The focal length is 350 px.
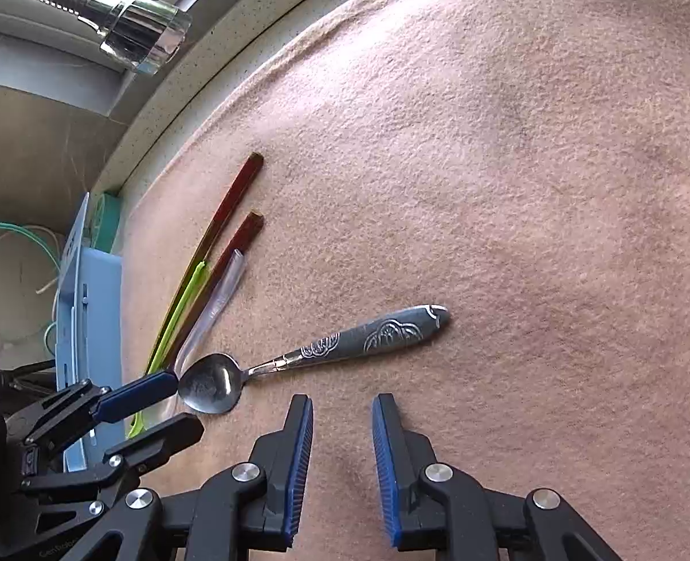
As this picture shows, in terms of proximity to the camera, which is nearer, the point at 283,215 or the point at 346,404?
the point at 346,404

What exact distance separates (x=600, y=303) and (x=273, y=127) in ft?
0.60

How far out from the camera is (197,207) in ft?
0.74

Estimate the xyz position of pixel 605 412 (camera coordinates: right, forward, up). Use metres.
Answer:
(0.074, 0.074, -0.035)

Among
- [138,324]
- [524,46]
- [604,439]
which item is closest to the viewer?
[604,439]

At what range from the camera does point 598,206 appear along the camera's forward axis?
85 millimetres

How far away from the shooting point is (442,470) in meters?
0.07

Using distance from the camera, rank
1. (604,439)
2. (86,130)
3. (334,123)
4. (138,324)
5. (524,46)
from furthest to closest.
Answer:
1. (86,130)
2. (138,324)
3. (334,123)
4. (524,46)
5. (604,439)

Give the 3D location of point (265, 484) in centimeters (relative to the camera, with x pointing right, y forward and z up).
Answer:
(-1.9, 7.3, -4.8)

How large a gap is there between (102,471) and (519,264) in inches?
7.34

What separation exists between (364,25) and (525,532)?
225 millimetres

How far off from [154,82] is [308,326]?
403 millimetres

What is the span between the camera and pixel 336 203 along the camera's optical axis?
14.8 centimetres

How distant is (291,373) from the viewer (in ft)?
0.49

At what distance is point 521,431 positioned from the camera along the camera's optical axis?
8.9 cm

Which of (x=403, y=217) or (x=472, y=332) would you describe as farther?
(x=403, y=217)

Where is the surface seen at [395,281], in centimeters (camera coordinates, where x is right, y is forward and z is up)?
(1.8, 12.5, 0.0)

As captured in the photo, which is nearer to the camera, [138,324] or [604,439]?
[604,439]

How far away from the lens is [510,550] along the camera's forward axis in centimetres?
5.7

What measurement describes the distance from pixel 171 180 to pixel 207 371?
0.572 feet

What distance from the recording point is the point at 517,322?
0.318 ft

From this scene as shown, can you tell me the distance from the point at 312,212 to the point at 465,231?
0.235 feet

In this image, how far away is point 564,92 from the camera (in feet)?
0.31
